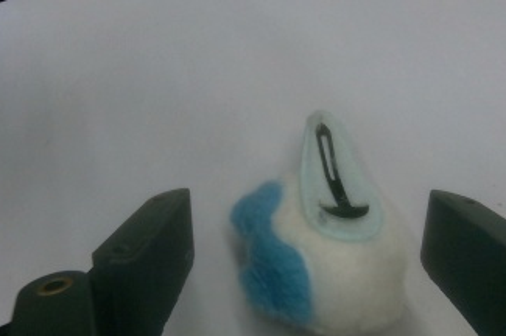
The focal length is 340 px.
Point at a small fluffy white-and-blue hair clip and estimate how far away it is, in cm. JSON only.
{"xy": [321, 257], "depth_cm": 10.0}
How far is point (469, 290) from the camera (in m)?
0.081
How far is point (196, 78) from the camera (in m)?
0.206
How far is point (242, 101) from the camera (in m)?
0.192
